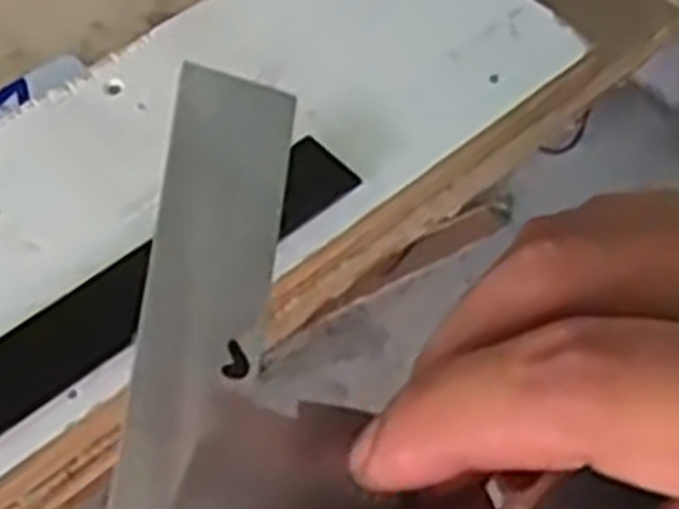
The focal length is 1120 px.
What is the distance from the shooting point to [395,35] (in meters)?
0.42

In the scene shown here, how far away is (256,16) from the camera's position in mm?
426

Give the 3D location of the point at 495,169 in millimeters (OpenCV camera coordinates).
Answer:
(57, -31, 414)

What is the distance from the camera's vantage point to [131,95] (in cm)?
40.2

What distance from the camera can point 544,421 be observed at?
16.3cm

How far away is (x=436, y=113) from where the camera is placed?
0.40 metres

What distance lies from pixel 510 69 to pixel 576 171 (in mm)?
955

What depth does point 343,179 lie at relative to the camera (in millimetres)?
374

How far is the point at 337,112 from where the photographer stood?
0.40 meters

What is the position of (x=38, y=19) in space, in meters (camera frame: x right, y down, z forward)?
(-0.123, -0.096, 0.448)

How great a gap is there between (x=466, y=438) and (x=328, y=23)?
28.1cm

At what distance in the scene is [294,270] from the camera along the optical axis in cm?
36.5

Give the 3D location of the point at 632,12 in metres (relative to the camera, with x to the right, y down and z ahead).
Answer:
(0.119, -0.099, 0.461)

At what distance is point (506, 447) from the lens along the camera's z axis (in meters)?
0.17

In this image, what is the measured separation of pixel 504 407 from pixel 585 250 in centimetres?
3.1

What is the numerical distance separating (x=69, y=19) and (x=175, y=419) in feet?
0.98

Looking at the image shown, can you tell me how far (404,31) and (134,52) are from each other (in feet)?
0.34
